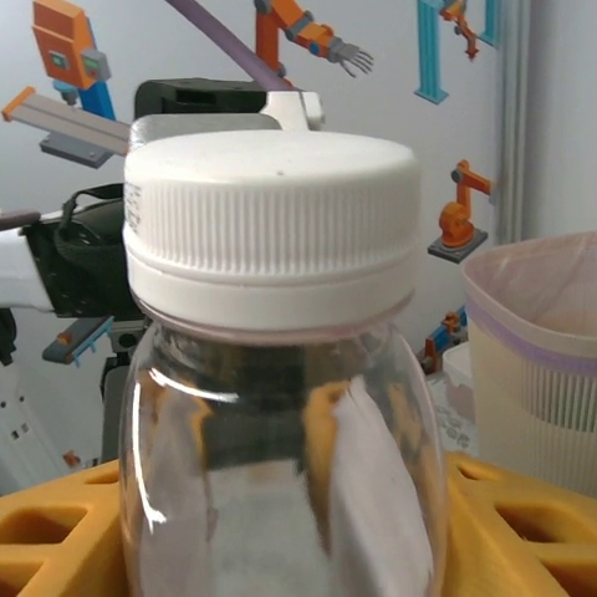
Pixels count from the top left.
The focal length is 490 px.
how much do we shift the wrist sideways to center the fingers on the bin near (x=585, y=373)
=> right by 25.3 cm
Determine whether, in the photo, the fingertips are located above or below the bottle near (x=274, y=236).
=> below
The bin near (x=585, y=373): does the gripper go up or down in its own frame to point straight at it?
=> down
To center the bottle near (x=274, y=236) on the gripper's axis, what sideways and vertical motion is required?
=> left by 0.2 cm; up by 5.1 cm
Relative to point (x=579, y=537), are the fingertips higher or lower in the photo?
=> higher
